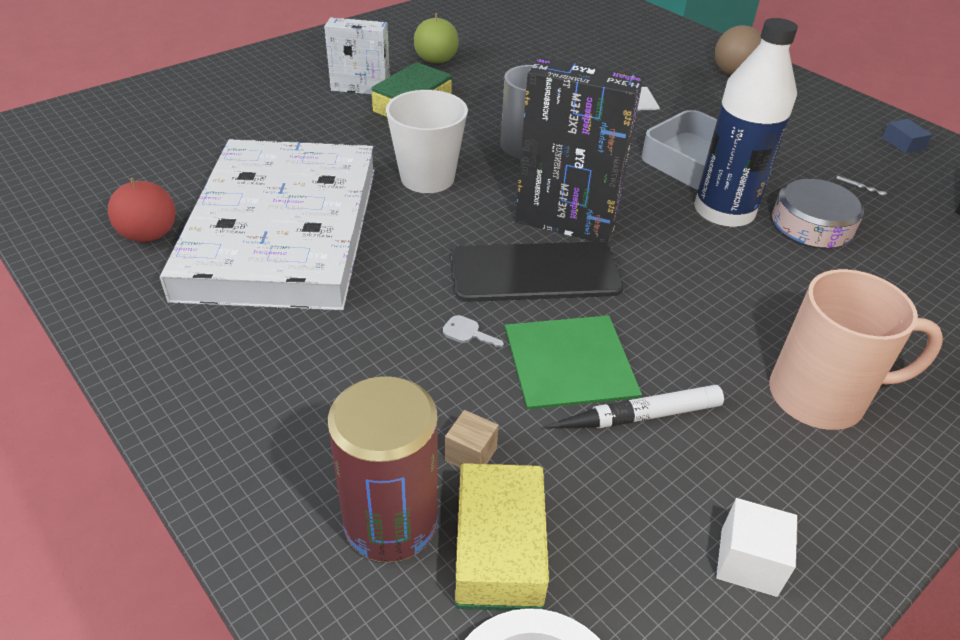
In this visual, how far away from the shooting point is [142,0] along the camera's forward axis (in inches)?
108.44

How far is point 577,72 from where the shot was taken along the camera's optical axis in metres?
0.711

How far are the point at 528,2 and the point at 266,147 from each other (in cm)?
60.5

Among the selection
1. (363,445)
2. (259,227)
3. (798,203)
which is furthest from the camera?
(798,203)

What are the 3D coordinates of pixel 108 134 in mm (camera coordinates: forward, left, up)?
(920, 438, 219)

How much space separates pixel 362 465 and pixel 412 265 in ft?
1.112

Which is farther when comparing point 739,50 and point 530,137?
point 739,50

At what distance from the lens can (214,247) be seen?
28.51 inches

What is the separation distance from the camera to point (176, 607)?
1150 mm

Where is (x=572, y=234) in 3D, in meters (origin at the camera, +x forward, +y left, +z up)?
(0.806, -0.096, 0.088)

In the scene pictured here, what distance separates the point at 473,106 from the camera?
1002mm

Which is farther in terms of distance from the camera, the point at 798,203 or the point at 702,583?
the point at 798,203

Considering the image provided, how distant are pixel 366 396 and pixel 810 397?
0.360 metres

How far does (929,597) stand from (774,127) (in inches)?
34.08

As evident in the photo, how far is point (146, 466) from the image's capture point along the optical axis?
0.583 m

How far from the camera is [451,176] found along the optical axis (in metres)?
0.856

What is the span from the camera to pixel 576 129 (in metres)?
0.727
